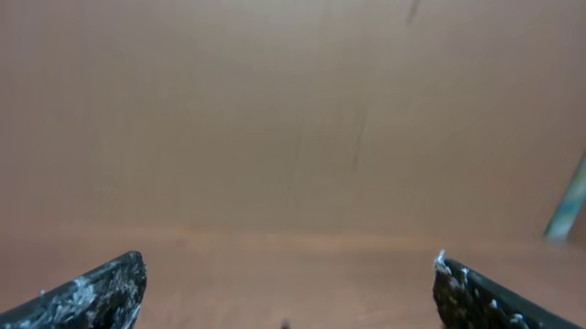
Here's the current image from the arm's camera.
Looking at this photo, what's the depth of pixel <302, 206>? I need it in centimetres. The depth is 71 cm.
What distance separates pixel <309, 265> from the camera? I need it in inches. Its depth is about 23 in.
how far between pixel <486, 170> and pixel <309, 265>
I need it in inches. 22 in or so.
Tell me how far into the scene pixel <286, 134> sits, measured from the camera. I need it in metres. I'd say 0.65 m.
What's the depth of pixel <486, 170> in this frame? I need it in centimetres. 79 cm.
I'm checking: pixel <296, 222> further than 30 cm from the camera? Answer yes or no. yes
